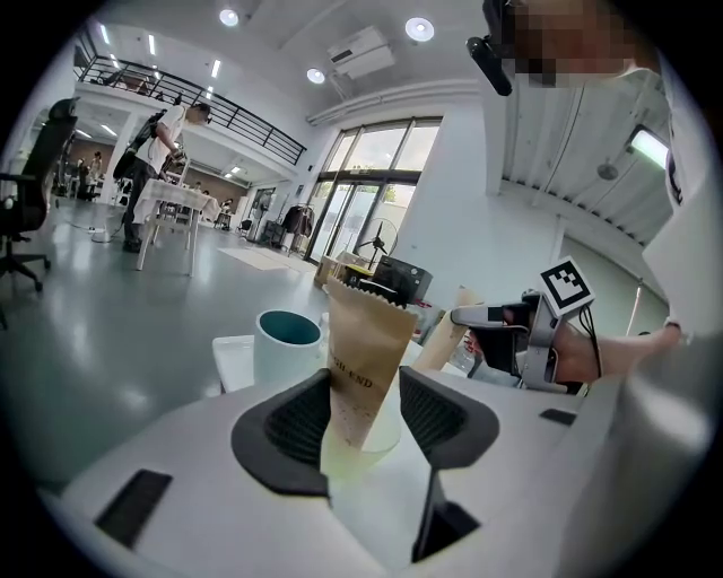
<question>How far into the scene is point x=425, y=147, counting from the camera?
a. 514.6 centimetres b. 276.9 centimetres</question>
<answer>b</answer>
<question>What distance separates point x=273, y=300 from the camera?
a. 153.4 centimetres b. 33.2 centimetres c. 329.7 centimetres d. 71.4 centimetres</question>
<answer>a</answer>
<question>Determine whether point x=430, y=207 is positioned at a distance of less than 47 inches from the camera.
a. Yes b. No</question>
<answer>b</answer>
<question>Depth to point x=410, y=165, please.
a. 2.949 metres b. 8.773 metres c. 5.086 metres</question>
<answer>a</answer>
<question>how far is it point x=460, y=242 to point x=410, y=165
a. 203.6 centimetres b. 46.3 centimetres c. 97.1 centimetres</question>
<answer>a</answer>
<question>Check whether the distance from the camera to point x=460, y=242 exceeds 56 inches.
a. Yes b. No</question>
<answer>a</answer>
